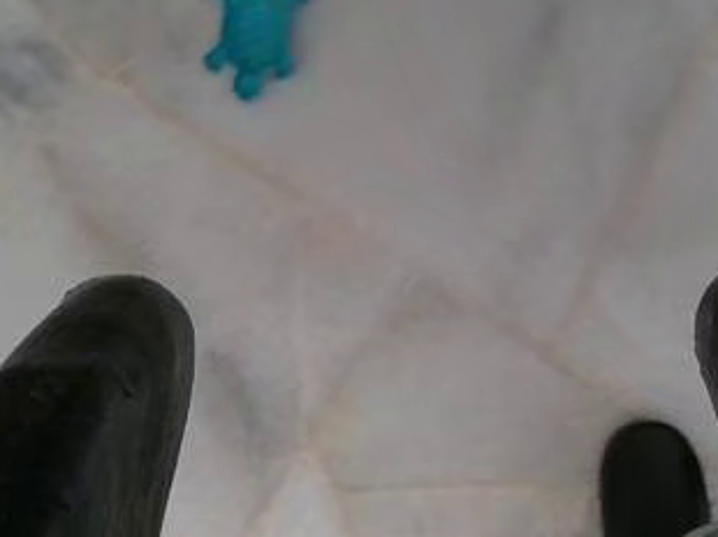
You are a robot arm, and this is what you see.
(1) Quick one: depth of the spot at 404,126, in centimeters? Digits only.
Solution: 66.4
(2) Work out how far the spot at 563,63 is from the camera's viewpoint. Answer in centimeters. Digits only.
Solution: 65.1
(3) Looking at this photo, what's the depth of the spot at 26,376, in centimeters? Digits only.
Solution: 7.6
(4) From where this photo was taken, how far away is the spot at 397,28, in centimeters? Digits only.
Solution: 67.1
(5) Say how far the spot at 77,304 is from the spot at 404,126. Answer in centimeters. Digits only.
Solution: 58.6
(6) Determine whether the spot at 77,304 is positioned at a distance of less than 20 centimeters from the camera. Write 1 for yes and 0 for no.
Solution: 1
